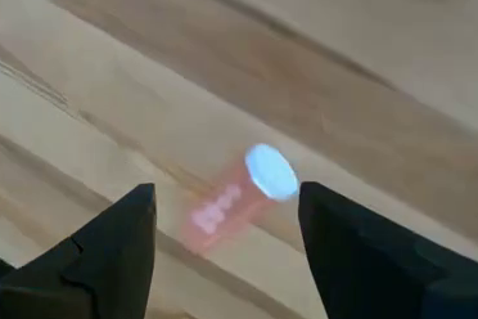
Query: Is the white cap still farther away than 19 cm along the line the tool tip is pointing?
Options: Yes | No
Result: No
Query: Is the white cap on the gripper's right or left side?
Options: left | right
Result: right
